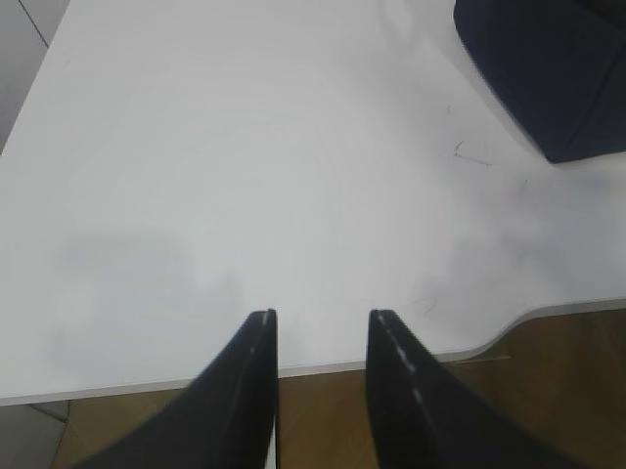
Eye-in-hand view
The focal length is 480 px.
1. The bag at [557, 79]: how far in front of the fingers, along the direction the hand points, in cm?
The bag at [557, 79]: 23.4 centimetres.
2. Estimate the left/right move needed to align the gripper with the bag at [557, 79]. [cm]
15.6 centimetres right, more or less.
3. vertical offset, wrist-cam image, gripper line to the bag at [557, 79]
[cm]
Approximately 4.7 centimetres up.
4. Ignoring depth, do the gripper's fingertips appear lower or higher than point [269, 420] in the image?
In the image, the gripper's fingertips appear higher than point [269, 420].
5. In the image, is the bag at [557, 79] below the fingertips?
No.
